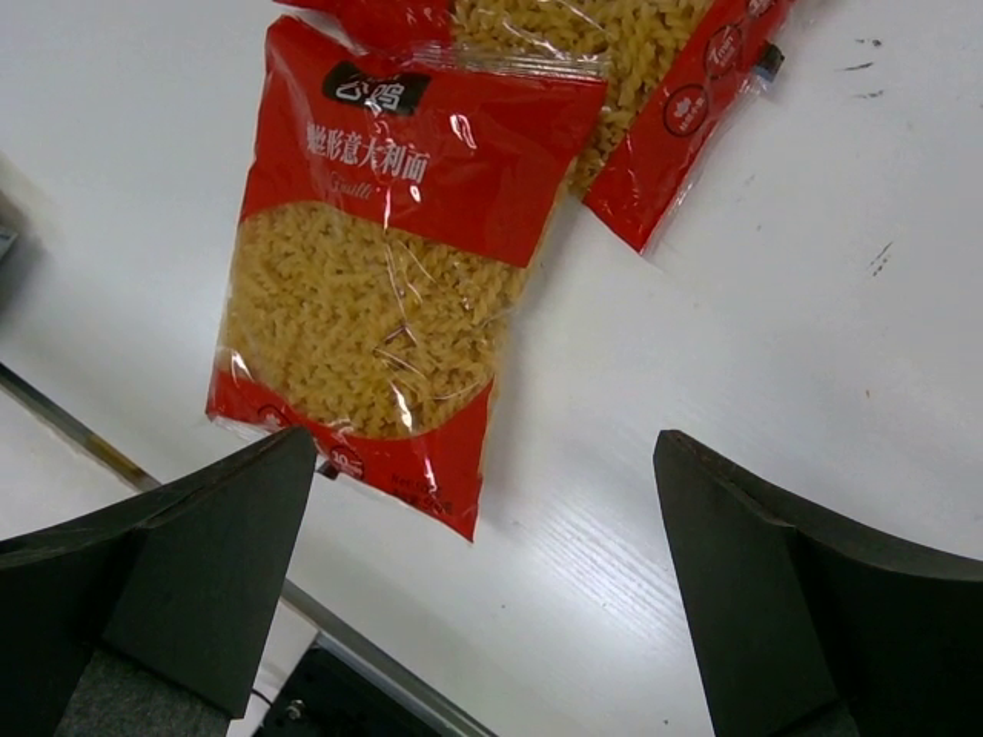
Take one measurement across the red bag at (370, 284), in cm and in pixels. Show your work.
True size ≈ 20.2 cm
Edge pixels: (321, 450), (440, 49)
Apparent size = √((440 - 321)² + (450 - 49)²) = 418 px
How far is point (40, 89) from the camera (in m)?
0.357
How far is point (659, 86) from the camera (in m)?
0.253
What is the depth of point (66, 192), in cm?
36.3
